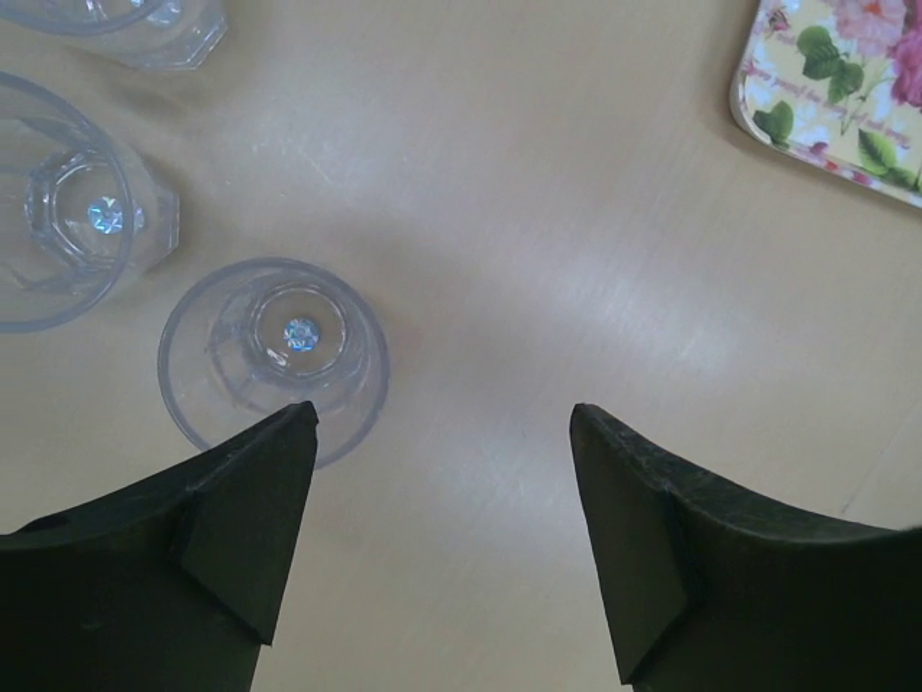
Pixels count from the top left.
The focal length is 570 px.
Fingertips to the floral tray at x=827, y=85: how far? roughly 22.9 cm
